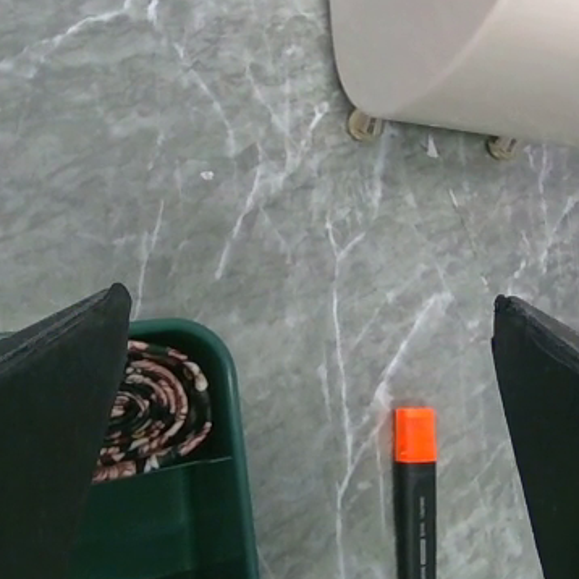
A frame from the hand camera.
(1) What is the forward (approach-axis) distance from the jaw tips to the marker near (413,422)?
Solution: ~8.0 centimetres
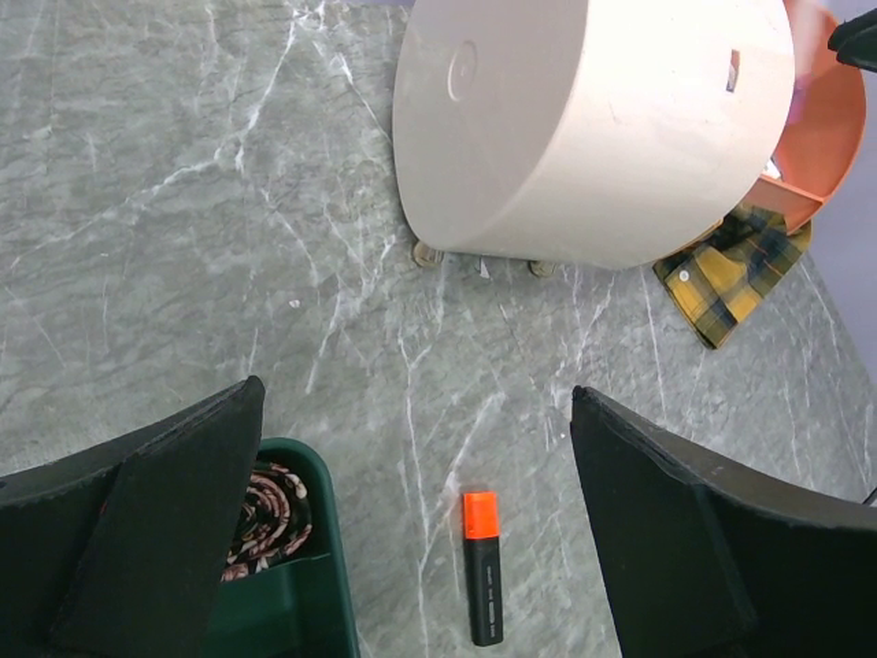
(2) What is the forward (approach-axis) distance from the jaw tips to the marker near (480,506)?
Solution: ~7.4 centimetres
